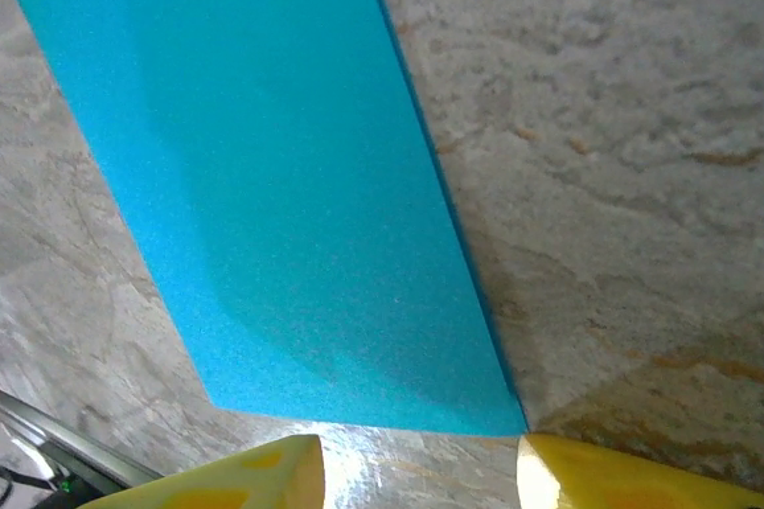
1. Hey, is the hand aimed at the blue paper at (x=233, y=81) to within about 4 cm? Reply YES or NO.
NO.
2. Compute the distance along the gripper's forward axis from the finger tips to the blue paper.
2.7 cm.
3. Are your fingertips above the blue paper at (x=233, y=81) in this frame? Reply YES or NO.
NO.
